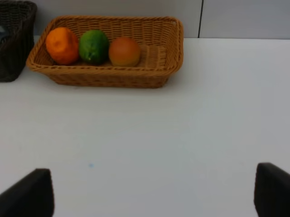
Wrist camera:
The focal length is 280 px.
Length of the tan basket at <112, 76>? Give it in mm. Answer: 291 millimetres.
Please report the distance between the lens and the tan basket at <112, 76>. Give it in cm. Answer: 51.2 centimetres.
